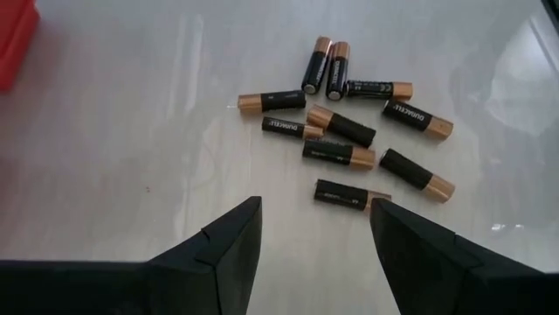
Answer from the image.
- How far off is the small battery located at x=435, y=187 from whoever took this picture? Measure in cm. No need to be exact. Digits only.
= 18
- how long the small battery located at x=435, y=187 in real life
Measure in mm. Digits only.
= 49
